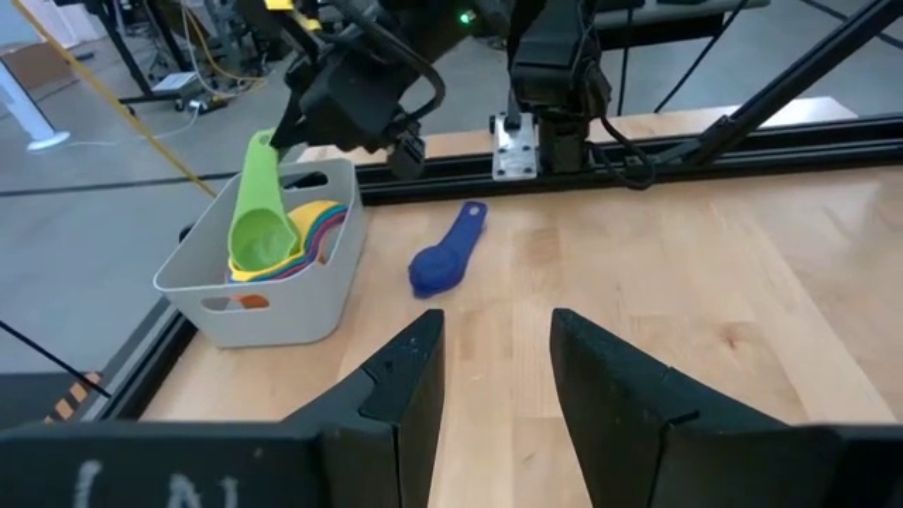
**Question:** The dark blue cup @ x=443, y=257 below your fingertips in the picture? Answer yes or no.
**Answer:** No.

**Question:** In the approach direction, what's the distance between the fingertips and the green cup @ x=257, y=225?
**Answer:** About 28.2 cm, forward only.

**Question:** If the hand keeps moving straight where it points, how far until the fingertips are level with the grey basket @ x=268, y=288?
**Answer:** Close to 22.2 cm.

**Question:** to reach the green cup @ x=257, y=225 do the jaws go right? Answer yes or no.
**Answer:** No

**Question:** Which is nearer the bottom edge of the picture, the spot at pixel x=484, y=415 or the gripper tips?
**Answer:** The spot at pixel x=484, y=415 is closer to the bottom edge than the gripper tips.

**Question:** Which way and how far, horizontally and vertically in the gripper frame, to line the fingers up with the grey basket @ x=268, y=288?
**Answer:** The sideways and vertical offset from the gripper's axis to the grey basket @ x=268, y=288 is 15.3 cm to the left and 8.5 cm down.

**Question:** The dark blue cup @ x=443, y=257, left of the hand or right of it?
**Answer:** Left, that's it.

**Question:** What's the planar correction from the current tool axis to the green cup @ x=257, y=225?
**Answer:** The alignment correction needed for the green cup @ x=257, y=225 in gripper coordinates is 18.2 cm to the left and 5.2 cm down.

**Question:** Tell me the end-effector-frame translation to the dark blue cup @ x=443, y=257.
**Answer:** Shift 2.2 cm to the left, 9.0 cm down and 30.7 cm forward.

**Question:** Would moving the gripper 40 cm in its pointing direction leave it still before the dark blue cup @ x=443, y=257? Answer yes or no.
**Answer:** No

